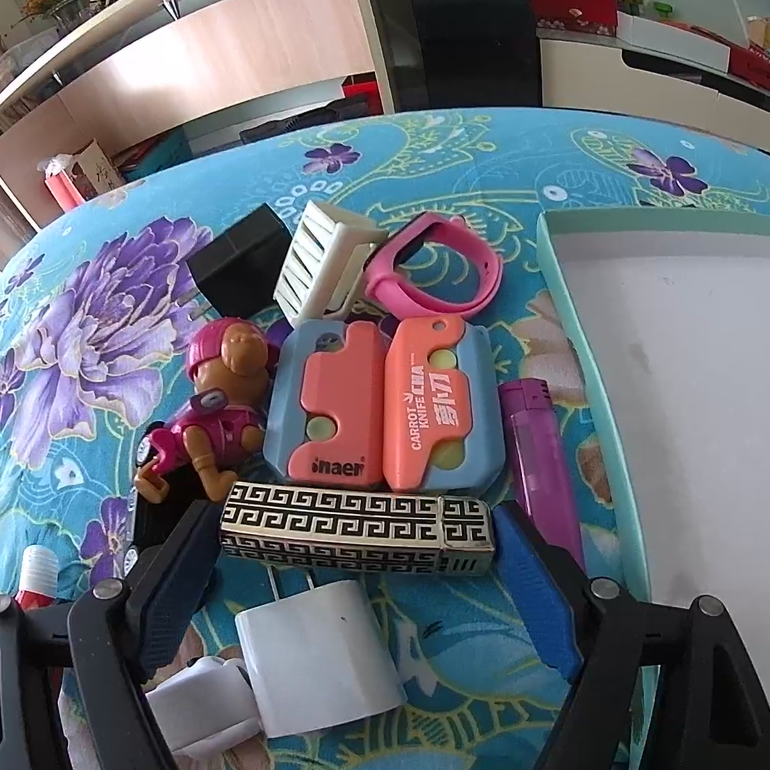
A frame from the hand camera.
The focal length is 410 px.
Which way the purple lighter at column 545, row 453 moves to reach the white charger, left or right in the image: left.
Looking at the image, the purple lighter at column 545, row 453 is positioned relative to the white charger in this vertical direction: up.
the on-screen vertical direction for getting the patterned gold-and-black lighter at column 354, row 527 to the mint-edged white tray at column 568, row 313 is up
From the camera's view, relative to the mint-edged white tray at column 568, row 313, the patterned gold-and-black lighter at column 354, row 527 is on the left.
